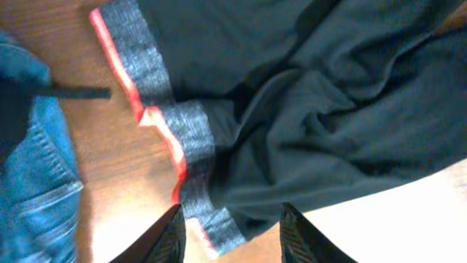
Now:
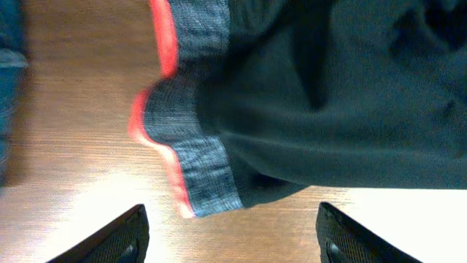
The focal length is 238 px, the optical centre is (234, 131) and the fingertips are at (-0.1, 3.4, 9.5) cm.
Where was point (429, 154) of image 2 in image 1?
[338, 187]
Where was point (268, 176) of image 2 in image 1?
[256, 219]
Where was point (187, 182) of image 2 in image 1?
[209, 235]
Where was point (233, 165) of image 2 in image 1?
[234, 217]
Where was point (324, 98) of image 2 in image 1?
[275, 179]
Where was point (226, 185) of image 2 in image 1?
[233, 230]
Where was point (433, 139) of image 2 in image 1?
[337, 178]
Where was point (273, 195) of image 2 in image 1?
[262, 229]
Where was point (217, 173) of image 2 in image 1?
[226, 224]
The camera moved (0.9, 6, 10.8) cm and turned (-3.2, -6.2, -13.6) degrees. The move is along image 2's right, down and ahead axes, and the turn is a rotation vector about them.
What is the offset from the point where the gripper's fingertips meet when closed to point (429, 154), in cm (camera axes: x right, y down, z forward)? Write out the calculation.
Match in image 1: (338, 187)
Lens distortion: small
With the camera's turn undone = (338, 187) rotated by (3.2, 6.2, 13.6) degrees = (353, 202)
Disparity in x = 353 - 429 = -76 px
Pixels from centre = 353 - 234 = 119 px
Depth = (focal length * move right - pixels from centre * move ahead) / disparity = (238 * 0.9 - 119 * 10.8) / (-76) = (214.2 - 1285.2) / (-76) = -1071 / (-76) = 14.1 cm
Right of the camera: about 11.7 cm
Down from the camera: about 1.4 cm
Offset = (right, down, depth) - fingertips = (11.7, 1.4, 14.1) - (-0.1, 3.4, 9.5) = (11.8, -2.0, 4.6) cm
Between the fingers? no
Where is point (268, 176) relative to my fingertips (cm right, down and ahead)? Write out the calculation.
Match in image 1: (256, 219)
Lens distortion: small
With the camera's turn undone = (256, 219) rotated by (3.2, 6.2, 13.6) degrees = (262, 211)
Disparity in y = 211 - 176 = 35 px
Pixels from centre = 211 - 131 = 80 px
Depth = (focal length * move down - pixels from centre * move ahead) / disparity = (238 * 6 - 80 * 10.8) / 35 = (1428 - 864) / 35 = 564 / 35 = 16.1 cm
Right of the camera = (x - centre x) * depth / focal length = (268 - 234) * 16.1 / 238 = 2.3 cm
Down from the camera = (y - centre y) * depth / focal length = (176 - 131) * 16.1 / 238 = 3.0 cm
Offset = (right, down, depth) - fingertips = (2.3, 3.0, 16.1) - (-0.1, 3.4, 9.5) = (2.4, -0.4, 6.6) cm
Between the fingers? no
